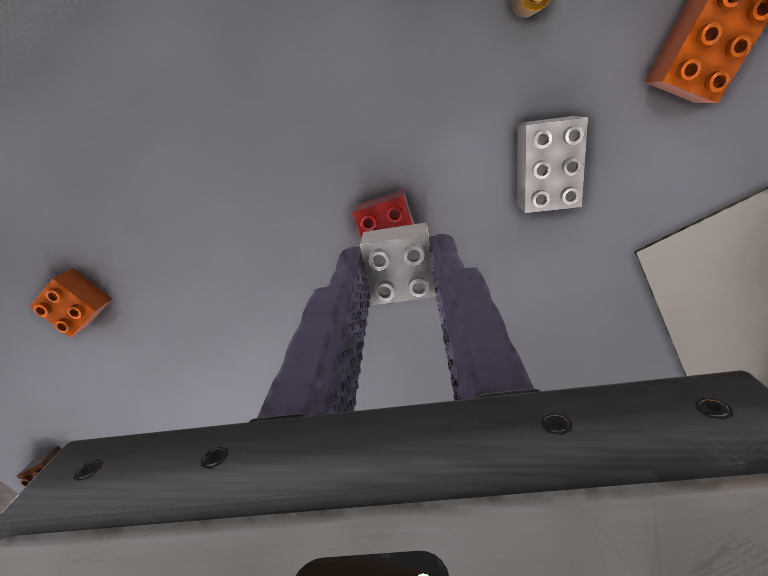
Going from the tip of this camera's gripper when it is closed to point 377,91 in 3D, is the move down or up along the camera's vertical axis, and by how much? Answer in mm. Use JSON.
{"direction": "up", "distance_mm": 99}

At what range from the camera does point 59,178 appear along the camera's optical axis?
0.27 m

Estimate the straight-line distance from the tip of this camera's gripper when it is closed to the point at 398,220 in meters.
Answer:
0.05

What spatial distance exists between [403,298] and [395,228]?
34mm

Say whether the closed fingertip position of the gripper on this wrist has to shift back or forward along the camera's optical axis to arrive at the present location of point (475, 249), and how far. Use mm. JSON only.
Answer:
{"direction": "forward", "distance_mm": 67}

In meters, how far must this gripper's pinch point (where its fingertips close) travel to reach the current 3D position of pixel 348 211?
0.08

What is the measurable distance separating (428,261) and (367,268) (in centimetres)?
2.9

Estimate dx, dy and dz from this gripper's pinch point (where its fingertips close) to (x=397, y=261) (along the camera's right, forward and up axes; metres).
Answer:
(-0.001, -0.011, 0.000)

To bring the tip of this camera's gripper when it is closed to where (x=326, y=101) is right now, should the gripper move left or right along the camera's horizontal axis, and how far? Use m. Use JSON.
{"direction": "left", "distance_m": 0.040}

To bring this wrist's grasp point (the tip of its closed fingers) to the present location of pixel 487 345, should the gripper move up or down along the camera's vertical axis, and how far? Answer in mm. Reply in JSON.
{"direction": "down", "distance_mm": 27}

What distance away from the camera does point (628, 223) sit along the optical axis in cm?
26.3

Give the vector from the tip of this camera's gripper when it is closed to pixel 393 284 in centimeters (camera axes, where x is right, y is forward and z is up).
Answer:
(-0.3, -0.7, -1.0)

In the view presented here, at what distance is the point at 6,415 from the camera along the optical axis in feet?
1.15

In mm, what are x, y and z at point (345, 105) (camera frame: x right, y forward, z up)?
(-22, 243, 104)

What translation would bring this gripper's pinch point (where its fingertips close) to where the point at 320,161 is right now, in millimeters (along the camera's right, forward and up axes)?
(-46, 48, 64)

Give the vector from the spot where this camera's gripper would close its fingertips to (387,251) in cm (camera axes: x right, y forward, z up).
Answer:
(-0.6, -1.3, 0.5)

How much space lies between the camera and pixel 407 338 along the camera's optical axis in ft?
1.00

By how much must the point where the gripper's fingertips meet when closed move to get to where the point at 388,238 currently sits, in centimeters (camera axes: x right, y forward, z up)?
(-0.5, -1.3, 1.1)

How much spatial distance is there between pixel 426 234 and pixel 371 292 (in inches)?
1.52

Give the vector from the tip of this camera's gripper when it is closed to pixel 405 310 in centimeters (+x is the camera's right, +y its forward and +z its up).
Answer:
(0.7, 8.7, -2.7)
